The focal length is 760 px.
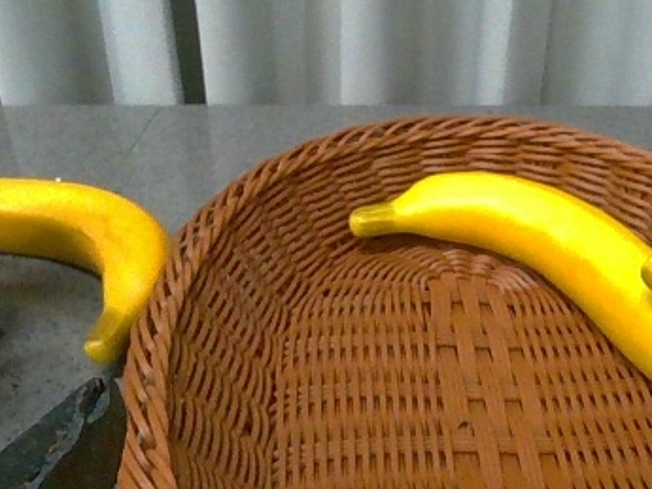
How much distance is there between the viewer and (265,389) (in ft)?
1.03

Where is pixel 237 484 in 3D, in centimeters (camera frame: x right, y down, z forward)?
(-3.0, 8.2, 26.1)

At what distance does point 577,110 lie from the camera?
62.5cm

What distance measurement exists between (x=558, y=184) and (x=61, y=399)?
269 mm

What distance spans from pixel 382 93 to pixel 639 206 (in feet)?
1.01

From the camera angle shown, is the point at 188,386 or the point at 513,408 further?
the point at 513,408

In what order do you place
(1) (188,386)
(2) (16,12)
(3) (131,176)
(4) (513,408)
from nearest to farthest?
(1) (188,386)
(4) (513,408)
(3) (131,176)
(2) (16,12)

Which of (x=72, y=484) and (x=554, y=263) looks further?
(x=554, y=263)

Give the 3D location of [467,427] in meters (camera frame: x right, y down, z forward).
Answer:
(0.056, 0.072, 0.298)

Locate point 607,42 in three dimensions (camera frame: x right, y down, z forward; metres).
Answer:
(0.239, -0.172, 0.627)

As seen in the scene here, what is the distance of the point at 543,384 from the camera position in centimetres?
31.8

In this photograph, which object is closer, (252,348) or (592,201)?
(252,348)

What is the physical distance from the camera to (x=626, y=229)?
34.6cm

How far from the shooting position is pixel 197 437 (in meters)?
0.26

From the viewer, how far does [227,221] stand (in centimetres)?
33.7

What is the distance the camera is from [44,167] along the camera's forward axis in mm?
538

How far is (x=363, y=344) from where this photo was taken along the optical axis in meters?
0.34

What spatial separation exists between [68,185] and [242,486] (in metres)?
0.23

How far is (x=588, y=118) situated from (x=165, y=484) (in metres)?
0.51

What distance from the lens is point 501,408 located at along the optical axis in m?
0.31

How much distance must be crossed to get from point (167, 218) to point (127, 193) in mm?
49

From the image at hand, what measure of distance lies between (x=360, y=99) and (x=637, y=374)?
0.38 m

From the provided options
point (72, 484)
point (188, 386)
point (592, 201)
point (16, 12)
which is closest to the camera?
point (72, 484)
